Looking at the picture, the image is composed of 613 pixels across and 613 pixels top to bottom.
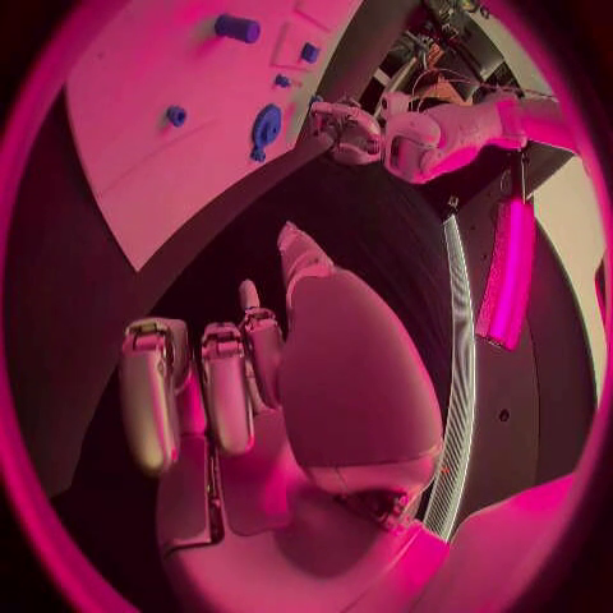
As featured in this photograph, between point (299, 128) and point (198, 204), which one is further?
point (299, 128)

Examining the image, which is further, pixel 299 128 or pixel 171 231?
pixel 299 128

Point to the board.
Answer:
(153, 167)

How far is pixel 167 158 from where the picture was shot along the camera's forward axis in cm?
11.4

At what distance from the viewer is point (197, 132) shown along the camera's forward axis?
0.125m

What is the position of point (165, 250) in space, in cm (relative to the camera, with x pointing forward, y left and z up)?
(19.9, 19.8, 6.5)

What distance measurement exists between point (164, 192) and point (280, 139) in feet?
0.817

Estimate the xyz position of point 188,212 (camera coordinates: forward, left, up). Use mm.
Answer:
(198, 160, 106)

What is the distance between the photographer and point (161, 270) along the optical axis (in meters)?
0.212

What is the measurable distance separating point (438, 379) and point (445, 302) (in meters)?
0.666

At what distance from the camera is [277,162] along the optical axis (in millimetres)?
351

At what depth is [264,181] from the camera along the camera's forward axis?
0.361 m

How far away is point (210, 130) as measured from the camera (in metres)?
0.139

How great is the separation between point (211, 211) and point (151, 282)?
135 mm

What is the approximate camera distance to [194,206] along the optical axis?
20.3 cm

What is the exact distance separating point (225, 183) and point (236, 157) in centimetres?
3.8

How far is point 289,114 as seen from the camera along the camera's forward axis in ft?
0.790
